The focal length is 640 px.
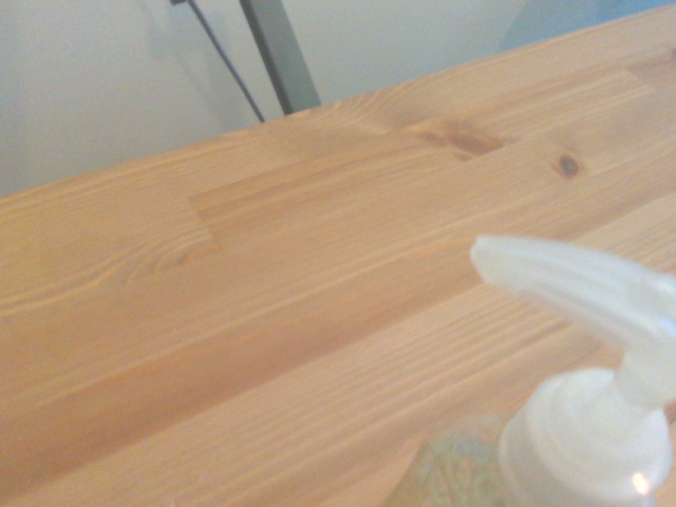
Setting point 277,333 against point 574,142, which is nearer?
point 277,333

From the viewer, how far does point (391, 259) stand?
13.20 inches

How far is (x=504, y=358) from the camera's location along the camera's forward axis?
1.000 ft

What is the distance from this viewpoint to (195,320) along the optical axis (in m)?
0.303

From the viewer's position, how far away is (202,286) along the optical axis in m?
0.316

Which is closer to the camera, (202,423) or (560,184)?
(202,423)

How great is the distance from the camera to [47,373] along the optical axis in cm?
28.1

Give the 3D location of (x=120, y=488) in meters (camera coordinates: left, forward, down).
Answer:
(0.082, 0.248, 0.088)

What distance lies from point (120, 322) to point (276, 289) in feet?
0.244

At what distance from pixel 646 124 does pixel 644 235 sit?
0.114m

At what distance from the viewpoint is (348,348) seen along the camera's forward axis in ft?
0.976

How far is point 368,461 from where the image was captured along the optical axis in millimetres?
264

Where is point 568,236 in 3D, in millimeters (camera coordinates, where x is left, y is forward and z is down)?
(-132, 364, -14)

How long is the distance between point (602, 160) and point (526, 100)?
0.233 ft

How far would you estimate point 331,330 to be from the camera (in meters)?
0.303

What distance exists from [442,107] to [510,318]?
184 millimetres

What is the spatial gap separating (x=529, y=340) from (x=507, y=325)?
12mm

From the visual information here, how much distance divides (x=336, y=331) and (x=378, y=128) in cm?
17.2

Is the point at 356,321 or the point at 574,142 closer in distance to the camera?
the point at 356,321

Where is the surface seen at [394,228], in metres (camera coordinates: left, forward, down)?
(-0.033, 0.353, -0.018)

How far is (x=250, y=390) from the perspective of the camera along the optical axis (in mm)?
280
